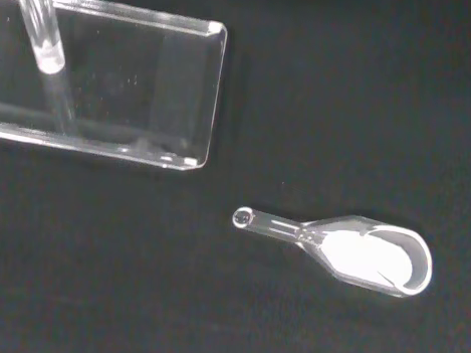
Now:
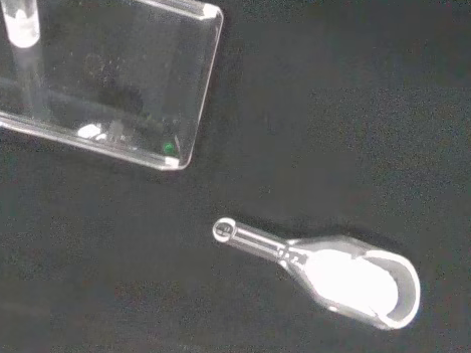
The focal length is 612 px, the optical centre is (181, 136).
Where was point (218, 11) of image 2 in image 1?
[222, 27]
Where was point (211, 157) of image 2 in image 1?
[226, 155]
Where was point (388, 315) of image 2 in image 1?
[404, 285]
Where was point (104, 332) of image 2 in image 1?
[142, 316]
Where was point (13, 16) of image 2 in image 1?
[40, 46]
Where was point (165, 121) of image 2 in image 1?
[181, 127]
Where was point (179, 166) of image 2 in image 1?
[197, 165]
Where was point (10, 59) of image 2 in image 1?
[41, 87]
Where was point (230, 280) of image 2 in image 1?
[252, 263]
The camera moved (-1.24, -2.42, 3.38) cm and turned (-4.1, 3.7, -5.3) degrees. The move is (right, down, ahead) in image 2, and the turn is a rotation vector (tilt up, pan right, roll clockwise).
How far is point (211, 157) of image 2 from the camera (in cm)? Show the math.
Match in image 1: (226, 155)
Lens distortion: small
With the camera's turn undone = (226, 155) rotated by (4.1, -3.7, 5.3) degrees = (187, 113)
Shift in y = 113 - 157 = -44 px
Pixels from centre = 113 - 136 = -23 px
Depth = (focal length × move down - pixels from centre × move ahead) / shift = (612 × (-2.42) - (-23) × 3.38) / (-44) = (-1481.04 - (-77.74)) / (-44) = -1403.3 / (-44) = 31.9 cm
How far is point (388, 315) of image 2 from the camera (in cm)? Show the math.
Match in image 1: (404, 285)
Lens distortion: small
With the camera's turn undone = (404, 285) rotated by (4.1, -3.7, 5.3) degrees = (345, 254)
Shift in y = 254 - 315 = -61 px
Pixels from centre = 254 - 136 = 118 px
Depth = (focal length × move down - pixels from centre × move ahead) / shift = (612 × (-2.42) - 118 × 3.38) / (-61) = (-1481.04 - 398.84) / (-61) = -1879.88 / (-61) = 30.8 cm
